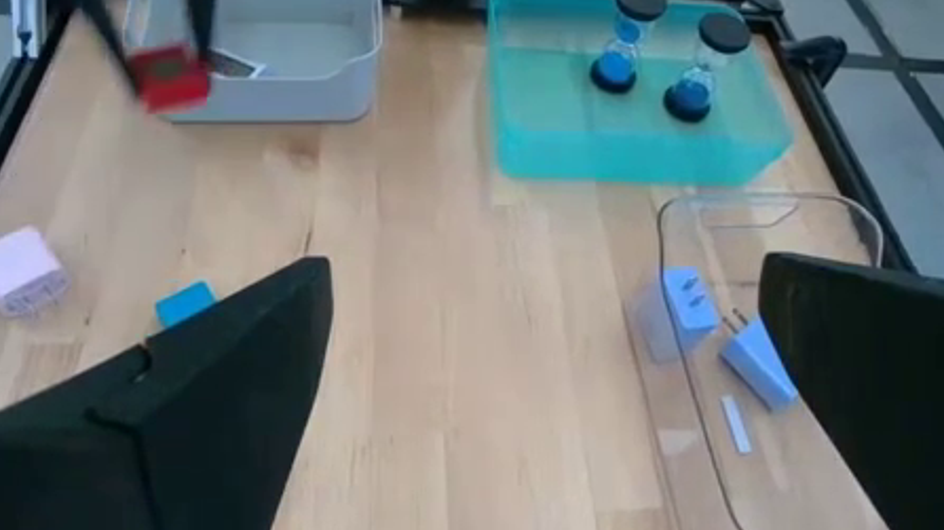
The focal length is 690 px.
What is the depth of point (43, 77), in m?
0.582
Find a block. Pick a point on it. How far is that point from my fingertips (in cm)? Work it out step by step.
Where the fingertips would meet: at (557, 283), depth ≈ 10.9 cm
Block: at (17, 267), depth ≈ 44.4 cm
Ahead = object depth − fingertip depth = 44.4 − 10.9 = 33.5 cm
Right of the fingertips ≈ -32.0 cm
Down from the fingertips ≈ 4.7 cm
Straight-line distance = √(ahead² + right² + down²) = √(33.5² + (-32.0)² + 4.7²) = 46.6 cm
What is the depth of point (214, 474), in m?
0.071
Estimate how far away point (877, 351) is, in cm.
8.0
